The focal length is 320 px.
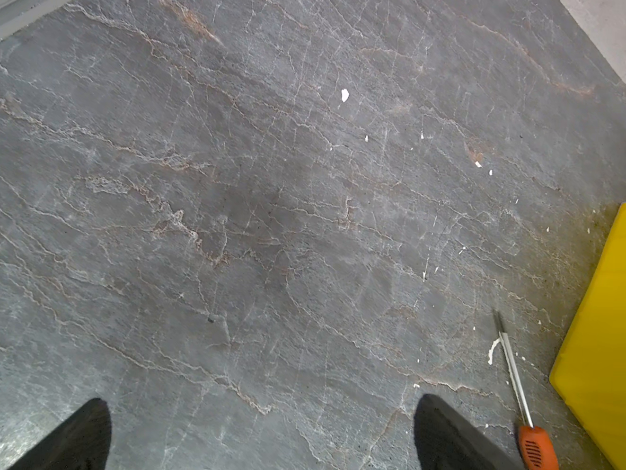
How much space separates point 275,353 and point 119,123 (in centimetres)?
15.0

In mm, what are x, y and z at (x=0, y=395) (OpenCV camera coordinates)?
(-137, 66, 120)

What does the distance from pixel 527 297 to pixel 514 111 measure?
160 mm

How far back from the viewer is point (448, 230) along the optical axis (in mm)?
259

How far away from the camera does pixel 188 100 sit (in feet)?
0.615

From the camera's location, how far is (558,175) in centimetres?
33.5

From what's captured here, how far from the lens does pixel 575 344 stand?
0.912 ft

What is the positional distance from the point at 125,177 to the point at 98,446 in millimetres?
125

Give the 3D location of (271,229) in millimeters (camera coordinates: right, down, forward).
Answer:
(-27, -3, 194)

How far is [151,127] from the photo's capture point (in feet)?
0.571

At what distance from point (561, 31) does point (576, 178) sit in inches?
6.63

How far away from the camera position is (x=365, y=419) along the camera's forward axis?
19.6 cm

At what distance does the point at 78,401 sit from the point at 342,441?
142 millimetres

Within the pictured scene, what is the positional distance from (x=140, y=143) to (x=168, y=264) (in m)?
0.066

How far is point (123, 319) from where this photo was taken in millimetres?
148

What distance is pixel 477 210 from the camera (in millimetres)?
277

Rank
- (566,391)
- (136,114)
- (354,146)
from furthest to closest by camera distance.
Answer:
(566,391)
(354,146)
(136,114)

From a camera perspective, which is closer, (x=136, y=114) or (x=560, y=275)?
(x=136, y=114)

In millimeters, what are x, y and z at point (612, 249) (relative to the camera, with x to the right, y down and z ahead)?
(263, 13, 329)

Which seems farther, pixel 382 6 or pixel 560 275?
pixel 560 275

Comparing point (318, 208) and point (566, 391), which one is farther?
point (566, 391)

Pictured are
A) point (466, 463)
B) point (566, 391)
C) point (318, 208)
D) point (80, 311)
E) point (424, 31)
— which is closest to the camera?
point (466, 463)

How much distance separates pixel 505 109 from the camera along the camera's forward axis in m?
0.322
